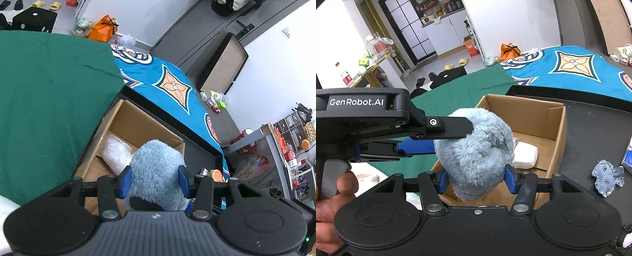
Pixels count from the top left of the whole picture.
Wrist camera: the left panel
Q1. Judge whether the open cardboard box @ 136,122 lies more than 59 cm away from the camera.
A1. No.

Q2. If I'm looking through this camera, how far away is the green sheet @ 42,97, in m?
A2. 0.275 m.

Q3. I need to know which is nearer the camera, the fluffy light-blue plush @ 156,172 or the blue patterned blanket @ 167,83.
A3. It's the fluffy light-blue plush.

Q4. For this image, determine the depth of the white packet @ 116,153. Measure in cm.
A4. Maybe 27.2 cm.

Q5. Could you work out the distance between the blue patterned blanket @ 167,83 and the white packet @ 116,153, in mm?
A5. It comes to 438 mm.

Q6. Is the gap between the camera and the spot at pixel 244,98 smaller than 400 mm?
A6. No.

